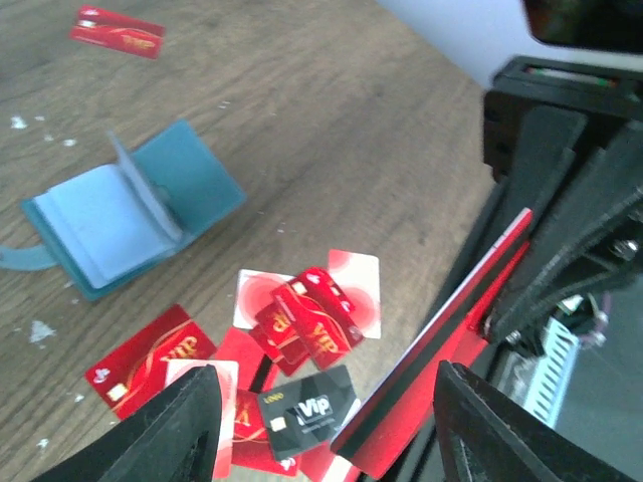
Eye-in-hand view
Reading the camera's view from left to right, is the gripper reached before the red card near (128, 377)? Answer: No.
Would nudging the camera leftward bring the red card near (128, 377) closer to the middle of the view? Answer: Yes.
